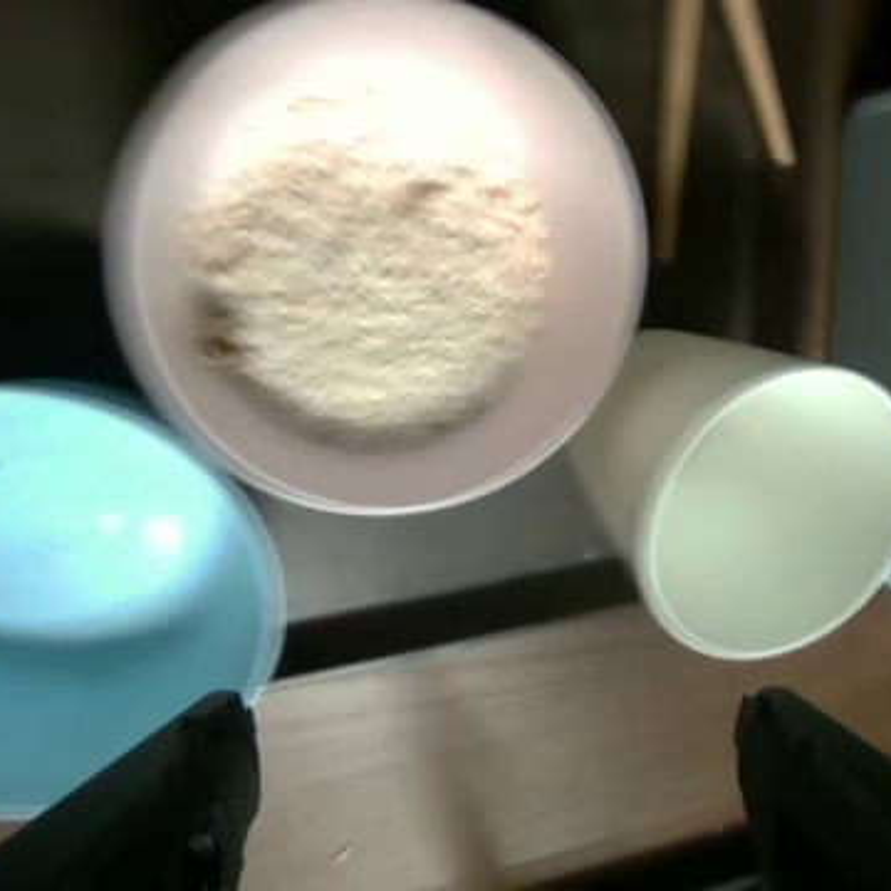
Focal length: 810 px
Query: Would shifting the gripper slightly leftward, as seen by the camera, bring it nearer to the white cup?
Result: no
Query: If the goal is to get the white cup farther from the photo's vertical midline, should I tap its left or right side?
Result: left
